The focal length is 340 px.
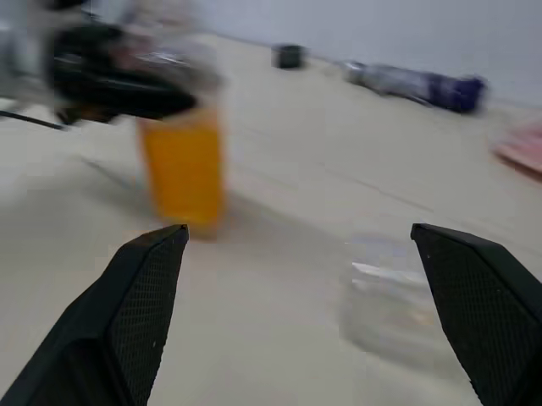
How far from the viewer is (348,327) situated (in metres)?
0.223

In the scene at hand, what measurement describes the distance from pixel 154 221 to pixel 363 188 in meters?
0.215

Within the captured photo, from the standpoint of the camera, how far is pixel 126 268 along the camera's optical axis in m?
0.069

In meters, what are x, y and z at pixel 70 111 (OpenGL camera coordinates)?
(-0.130, 0.061, -0.219)

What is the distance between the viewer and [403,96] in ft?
1.854

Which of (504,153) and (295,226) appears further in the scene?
(504,153)

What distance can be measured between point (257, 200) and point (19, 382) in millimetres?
284

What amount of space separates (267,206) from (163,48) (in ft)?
0.542

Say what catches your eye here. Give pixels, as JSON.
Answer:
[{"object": "glass", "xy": [384, 296]}]

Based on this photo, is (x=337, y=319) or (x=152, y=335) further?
(x=337, y=319)

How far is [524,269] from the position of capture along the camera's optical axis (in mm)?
69

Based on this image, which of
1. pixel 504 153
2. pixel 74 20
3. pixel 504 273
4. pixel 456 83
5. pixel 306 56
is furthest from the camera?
pixel 306 56

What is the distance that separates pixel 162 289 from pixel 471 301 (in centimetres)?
7.1

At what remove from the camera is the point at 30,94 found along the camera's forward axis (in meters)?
0.236

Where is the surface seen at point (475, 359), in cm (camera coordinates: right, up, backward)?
(4.6, -3.4, -7.3)

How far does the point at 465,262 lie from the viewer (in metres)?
0.077

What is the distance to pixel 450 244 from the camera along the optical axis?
0.276ft

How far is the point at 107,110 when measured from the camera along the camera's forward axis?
0.217m
